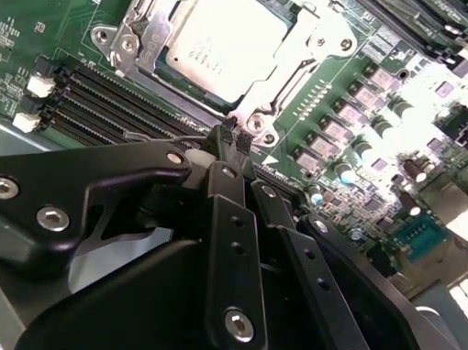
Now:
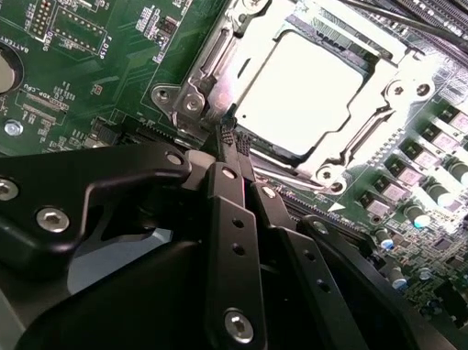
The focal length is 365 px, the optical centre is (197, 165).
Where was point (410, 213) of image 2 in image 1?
[339, 169]
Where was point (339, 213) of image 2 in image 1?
[273, 167]
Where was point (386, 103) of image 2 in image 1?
[312, 56]
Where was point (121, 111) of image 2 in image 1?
[63, 50]
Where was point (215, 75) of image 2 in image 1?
[147, 16]
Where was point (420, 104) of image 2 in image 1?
[345, 60]
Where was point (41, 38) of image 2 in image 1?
out of view
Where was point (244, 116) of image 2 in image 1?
[176, 59]
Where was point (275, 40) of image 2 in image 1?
out of view
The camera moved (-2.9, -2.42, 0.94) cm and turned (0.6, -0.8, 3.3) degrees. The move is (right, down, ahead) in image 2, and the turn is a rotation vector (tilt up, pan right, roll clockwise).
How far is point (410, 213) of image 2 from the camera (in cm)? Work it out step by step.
Same point in image 1: (339, 169)
Lens distortion: small
Corrected for the turn = (339, 169) rotated by (-0.6, 0.8, -3.3) degrees = (345, 164)
Shift in x = 345 − 410 = -65 px
Pixels from centre = 345 − 197 = 148 px
Depth = (focal length × move right − pixels from centre × move ahead) / shift = (365 × (-2.9) − 148 × 0.94) / (-65) = (-1058.5 − 139.12) / (-65) = -1197.62 / (-65) = 18.4 cm
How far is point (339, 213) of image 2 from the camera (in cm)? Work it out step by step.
Same point in image 1: (273, 167)
Lens distortion: small
Corrected for the turn = (273, 167) rotated by (-0.6, 0.8, -3.3) degrees = (278, 166)
Shift in x = 278 − 339 = -61 px
Pixels from centre = 278 − 197 = 81 px
Depth = (focal length × move right − pixels from centre × move ahead) / shift = (365 × (-2.9) − 81 × 0.94) / (-61) = (-1058.5 − 76.14) / (-61) = -1134.64 / (-61) = 18.6 cm
